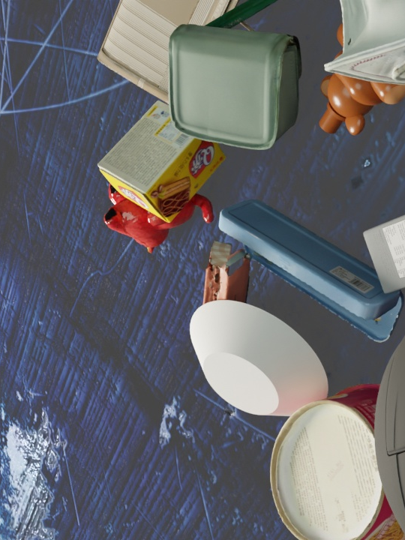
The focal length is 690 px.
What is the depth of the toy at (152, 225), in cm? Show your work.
Endpoints: (106, 211), (212, 221)
Physical size: about 12.9 cm
Apparent size = sqrt((212 - 106)^2 + (221 - 211)^2) = 106 px
Depth = focal length * physical size / apparent size = 690 * 12.9 / 106 = 84.0 cm
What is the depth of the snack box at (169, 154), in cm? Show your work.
Endpoints: (168, 106), (107, 181)
Physical size: about 10.7 cm
Apparent size = sqrt((168 - 107)^2 + (181 - 106)^2) = 97 px
Depth = focal length * physical size / apparent size = 690 * 10.7 / 97 = 76.1 cm
